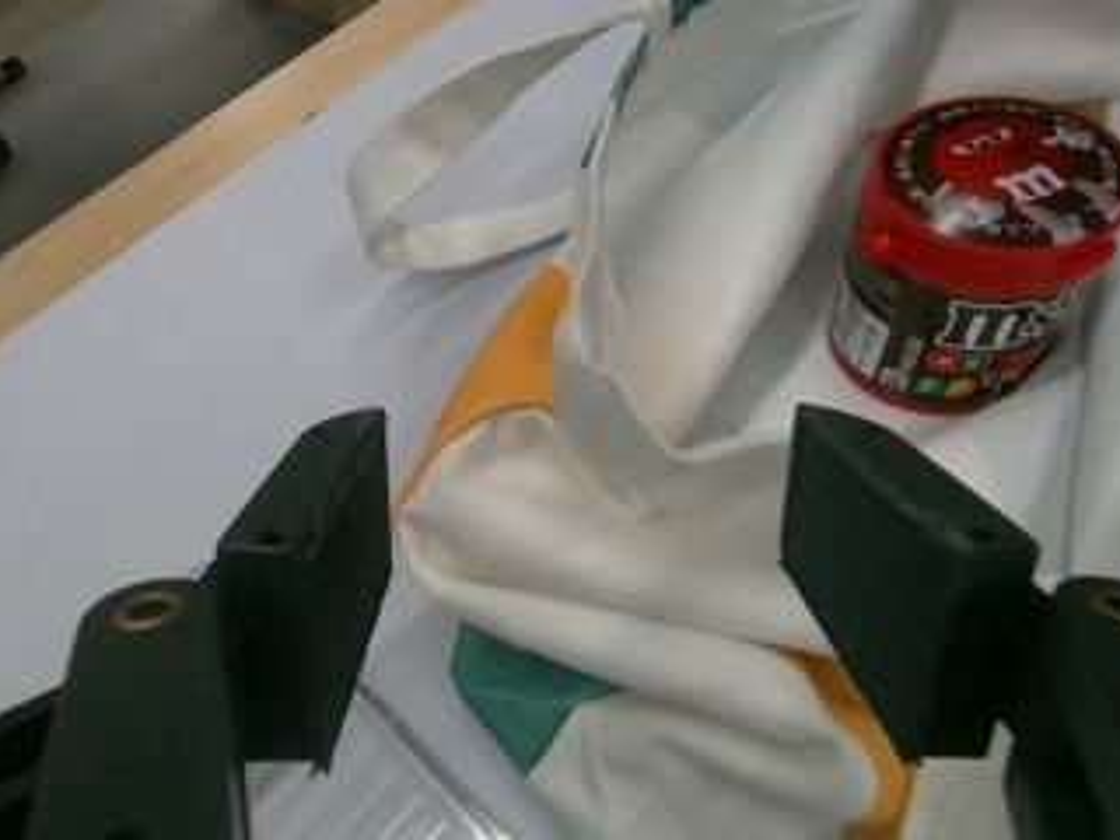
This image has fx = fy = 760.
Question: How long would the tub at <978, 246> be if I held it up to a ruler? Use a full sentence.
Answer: At full length, the tub at <978, 246> measures close to 9.1 centimeters.

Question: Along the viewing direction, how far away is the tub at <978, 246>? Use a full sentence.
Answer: The camera is separated from the tub at <978, 246> by 18.8 centimeters.

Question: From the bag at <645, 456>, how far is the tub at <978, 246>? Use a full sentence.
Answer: The Euclidean distance from the bag at <645, 456> to the tub at <978, 246> measures 10.2 centimeters.

